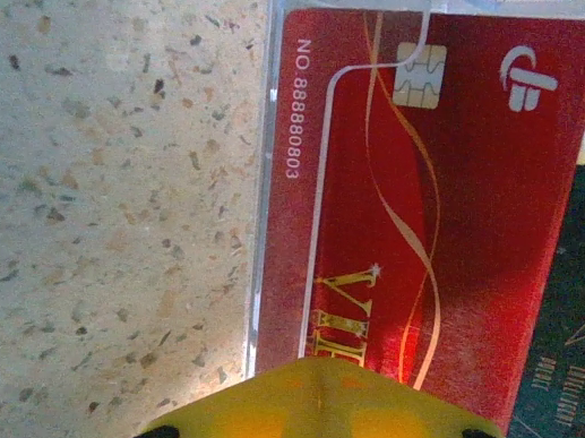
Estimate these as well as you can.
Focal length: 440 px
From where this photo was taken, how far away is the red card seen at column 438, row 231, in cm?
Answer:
8.4 cm.
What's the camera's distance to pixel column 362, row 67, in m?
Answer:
0.082 m.
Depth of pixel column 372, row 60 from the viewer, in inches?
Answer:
3.2 in.
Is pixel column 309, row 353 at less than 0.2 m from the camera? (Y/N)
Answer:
Y.
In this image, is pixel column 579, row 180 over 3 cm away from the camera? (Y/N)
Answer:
Y.
